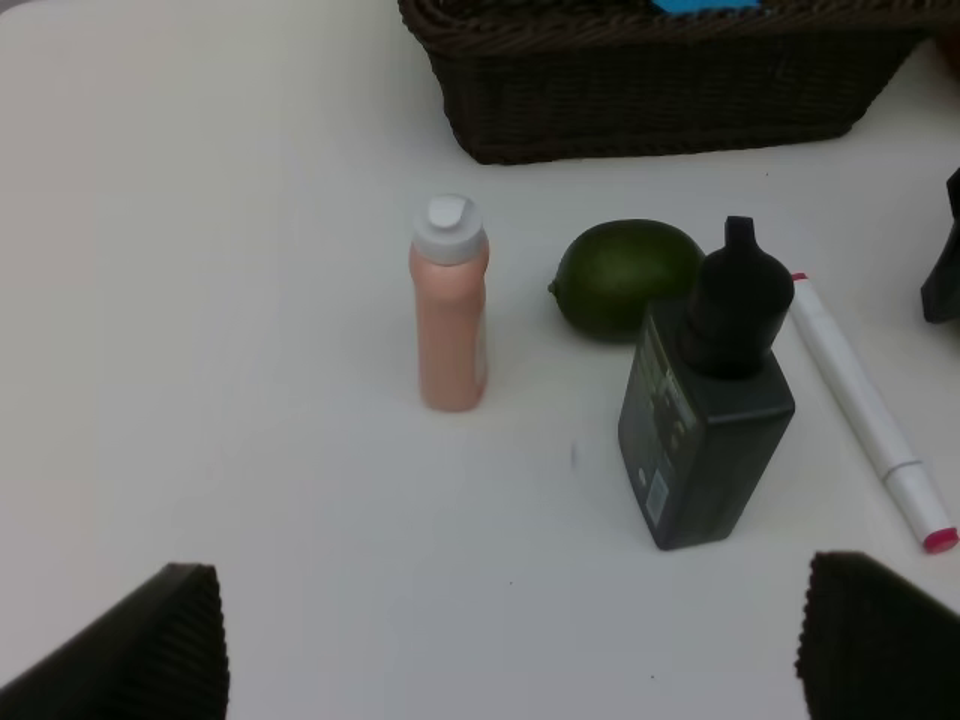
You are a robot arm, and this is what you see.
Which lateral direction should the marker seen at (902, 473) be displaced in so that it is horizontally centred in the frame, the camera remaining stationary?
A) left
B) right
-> A)
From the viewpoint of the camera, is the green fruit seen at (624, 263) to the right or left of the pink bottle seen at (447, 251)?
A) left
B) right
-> B)
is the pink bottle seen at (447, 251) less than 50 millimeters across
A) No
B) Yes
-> B)
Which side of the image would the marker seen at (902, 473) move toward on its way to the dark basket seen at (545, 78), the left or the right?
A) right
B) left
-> B)
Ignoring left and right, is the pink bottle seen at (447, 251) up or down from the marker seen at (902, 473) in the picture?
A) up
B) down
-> A)
